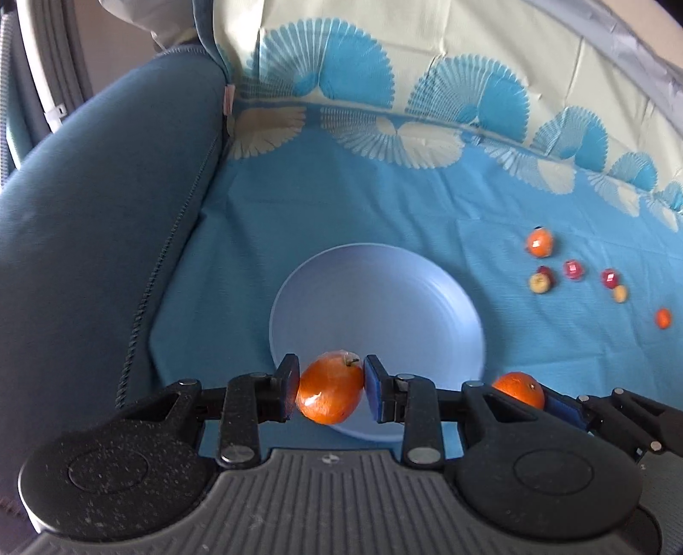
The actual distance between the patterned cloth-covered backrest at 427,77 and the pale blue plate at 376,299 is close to 42.6 cm.
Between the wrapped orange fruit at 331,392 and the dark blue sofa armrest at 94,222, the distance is 21.7 cm.
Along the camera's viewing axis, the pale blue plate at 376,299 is 31.4 cm out.
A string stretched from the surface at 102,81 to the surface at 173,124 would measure 60.6 cm.
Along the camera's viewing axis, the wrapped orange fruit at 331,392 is 13.6 cm out.
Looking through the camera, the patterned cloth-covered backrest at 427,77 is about 45.8 cm away.
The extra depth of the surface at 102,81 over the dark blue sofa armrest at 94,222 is 35.5 cm.
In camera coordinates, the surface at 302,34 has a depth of 39.9 cm.
